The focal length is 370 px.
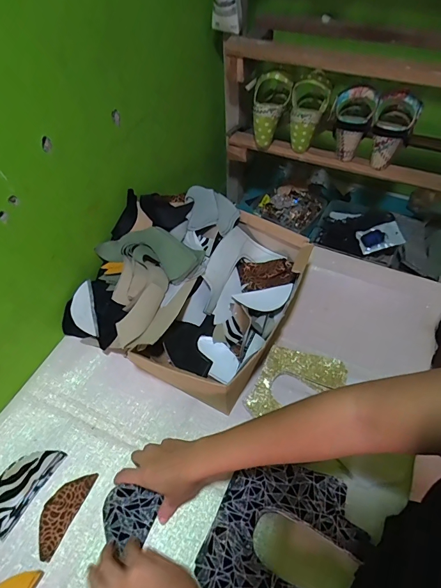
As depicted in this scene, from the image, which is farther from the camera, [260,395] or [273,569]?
[260,395]

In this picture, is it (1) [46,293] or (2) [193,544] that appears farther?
(1) [46,293]

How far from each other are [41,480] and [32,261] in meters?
0.319

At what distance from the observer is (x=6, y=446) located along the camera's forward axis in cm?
56.0

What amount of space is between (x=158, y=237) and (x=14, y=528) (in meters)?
0.484

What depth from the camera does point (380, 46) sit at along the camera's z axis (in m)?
0.766

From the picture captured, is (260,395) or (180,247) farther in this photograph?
(180,247)

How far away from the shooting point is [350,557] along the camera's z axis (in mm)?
466

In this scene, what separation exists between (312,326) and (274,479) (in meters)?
0.293

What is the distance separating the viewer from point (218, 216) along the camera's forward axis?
2.326 feet

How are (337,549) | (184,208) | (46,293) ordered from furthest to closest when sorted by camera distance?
1. (184,208)
2. (46,293)
3. (337,549)

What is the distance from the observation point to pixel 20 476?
0.518 meters

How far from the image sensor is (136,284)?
62.5 centimetres

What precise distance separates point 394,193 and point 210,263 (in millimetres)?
775

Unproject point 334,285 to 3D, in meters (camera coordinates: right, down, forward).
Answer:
(0.228, -0.017, 0.740)

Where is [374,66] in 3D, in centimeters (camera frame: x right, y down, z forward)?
(26.8, -39.8, 64.6)

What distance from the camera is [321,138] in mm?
995

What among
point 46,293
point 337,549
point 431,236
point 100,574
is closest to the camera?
point 100,574

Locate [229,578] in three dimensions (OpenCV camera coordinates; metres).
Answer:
(0.010, 0.336, 0.437)

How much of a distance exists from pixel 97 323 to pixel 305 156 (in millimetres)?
579

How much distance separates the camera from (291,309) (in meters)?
0.712

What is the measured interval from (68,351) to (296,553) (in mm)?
472

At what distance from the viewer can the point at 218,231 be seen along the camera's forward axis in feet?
2.304
